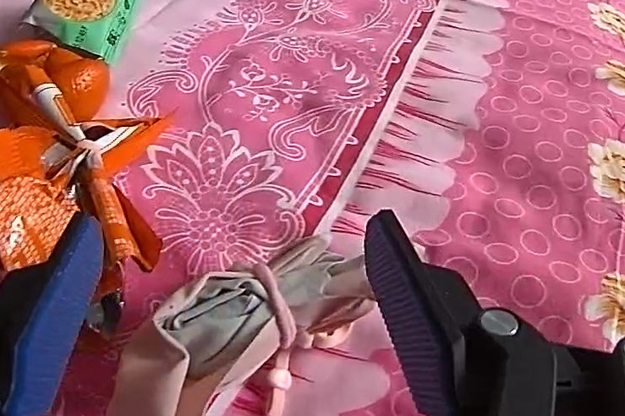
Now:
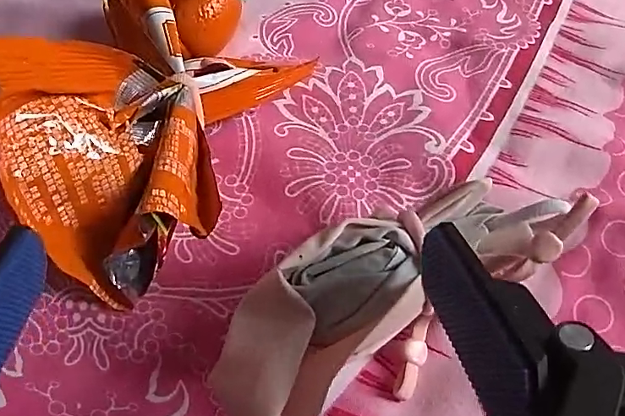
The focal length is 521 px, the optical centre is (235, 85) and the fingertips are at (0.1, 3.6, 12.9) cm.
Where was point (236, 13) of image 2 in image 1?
[105, 83]
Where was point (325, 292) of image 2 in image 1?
[195, 334]
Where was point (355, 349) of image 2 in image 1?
[223, 381]
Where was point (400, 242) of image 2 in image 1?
[254, 290]
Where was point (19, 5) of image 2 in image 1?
out of view
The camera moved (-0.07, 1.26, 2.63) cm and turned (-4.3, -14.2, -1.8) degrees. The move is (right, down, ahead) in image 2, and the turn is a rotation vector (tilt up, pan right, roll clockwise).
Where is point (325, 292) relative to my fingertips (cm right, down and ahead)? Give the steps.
Same point in image 1: (195, 334)
Lens distortion: too large to triangulate
Depth by eye ≈ 12.3 cm
Right of the camera ≈ 2.3 cm
Down from the camera ≈ 5.2 cm
Offset = (right, down, depth) - fingertips = (2.3, 5.2, 12.3) - (0.1, 3.6, 12.9) = (2.2, 1.6, -0.6) cm
Between the fingers? maybe
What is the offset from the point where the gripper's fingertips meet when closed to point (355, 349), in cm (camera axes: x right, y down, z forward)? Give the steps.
Same point in image 1: (223, 381)
Lens distortion: too large to triangulate
Depth by eye ≈ 11.2 cm
Right of the camera ≈ 2.9 cm
Down from the camera ≈ 6.4 cm
Offset = (right, down, depth) - fingertips = (2.9, 6.4, 11.2) - (0.1, 3.6, 12.9) = (2.8, 2.8, -1.7) cm
Between the fingers? no
